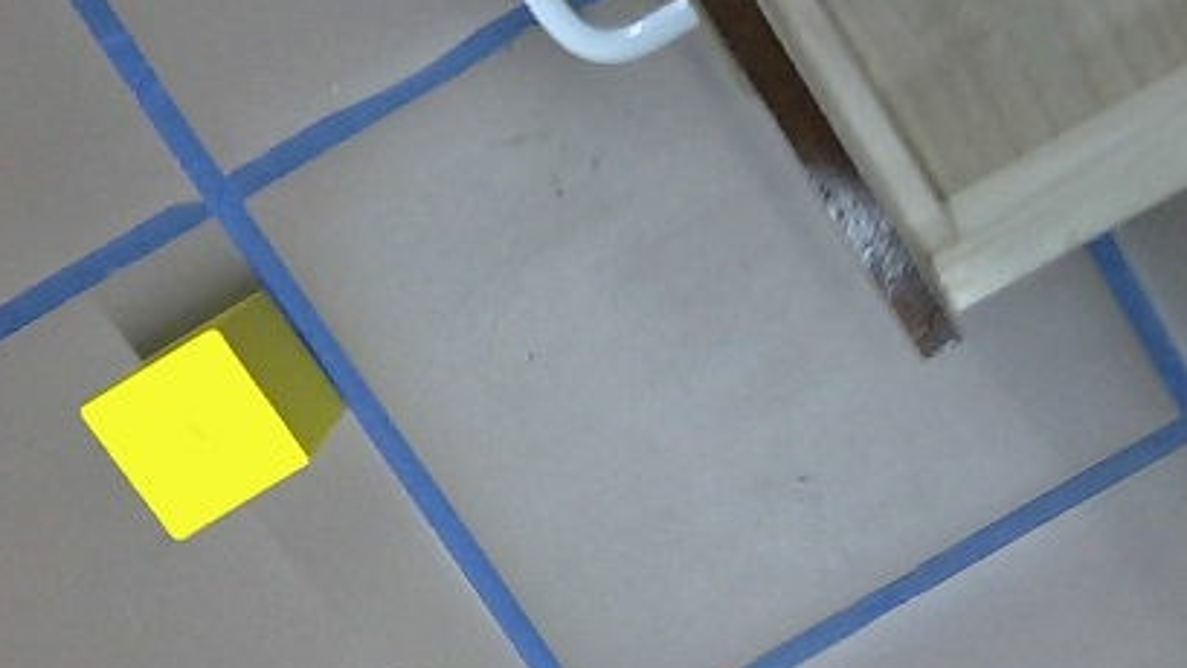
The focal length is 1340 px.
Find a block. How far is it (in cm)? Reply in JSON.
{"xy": [224, 410], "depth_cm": 38.8}
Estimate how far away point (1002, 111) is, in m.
0.323
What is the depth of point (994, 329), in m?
0.450
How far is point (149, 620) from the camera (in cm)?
45.2
